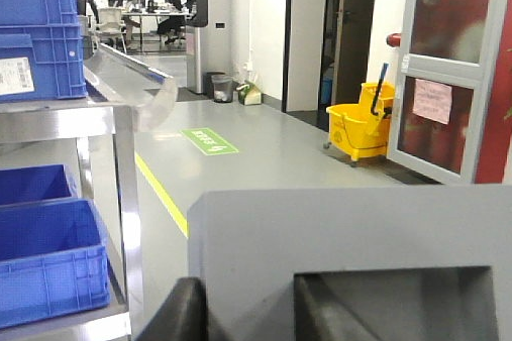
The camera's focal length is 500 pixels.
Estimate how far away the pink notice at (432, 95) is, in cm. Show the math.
Physical size ≈ 21.2 cm
Endpoints: (429, 119), (435, 82)
Apparent size = sqrt((435 - 429)^2 + (119 - 82)^2) = 37 px
Distance = focal length * physical size / apparent size = 500 * 21.2 / 37 = 286.5 cm
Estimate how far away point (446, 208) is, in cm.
12.2
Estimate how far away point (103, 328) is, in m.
1.166
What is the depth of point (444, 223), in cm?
12.1
